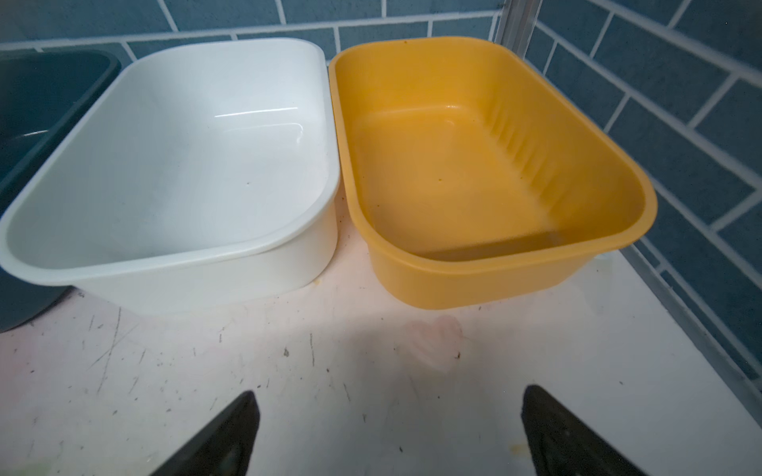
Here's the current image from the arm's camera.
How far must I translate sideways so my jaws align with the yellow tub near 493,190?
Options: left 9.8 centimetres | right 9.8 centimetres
right 9.8 centimetres
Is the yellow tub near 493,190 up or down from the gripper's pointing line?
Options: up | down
up
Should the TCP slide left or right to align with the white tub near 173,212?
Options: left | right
left
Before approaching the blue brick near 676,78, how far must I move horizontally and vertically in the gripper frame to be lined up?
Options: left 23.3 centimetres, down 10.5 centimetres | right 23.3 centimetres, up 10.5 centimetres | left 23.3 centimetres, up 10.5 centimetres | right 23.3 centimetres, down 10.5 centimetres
right 23.3 centimetres, up 10.5 centimetres
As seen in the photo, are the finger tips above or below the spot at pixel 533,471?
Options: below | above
above
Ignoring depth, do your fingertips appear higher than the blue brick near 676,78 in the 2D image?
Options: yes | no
no
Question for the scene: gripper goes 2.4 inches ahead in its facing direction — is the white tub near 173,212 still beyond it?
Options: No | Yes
Yes
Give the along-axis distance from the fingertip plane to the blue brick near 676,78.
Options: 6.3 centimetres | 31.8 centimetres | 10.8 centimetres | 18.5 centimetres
18.5 centimetres
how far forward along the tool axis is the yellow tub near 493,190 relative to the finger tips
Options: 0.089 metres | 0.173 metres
0.173 metres
